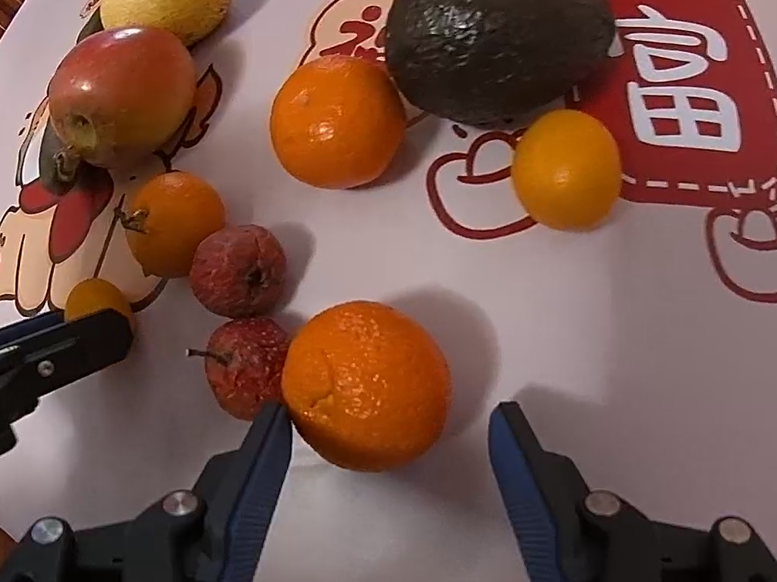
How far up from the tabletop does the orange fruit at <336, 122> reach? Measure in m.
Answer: 0.036
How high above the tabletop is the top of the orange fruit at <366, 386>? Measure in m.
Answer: 0.039
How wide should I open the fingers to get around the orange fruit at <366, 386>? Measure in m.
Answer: 0.042
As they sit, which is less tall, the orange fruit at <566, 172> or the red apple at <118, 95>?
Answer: orange fruit
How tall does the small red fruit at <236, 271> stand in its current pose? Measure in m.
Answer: 0.026
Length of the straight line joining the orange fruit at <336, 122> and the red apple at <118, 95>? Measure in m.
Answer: 0.099
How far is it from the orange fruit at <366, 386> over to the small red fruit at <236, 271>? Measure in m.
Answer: 0.063
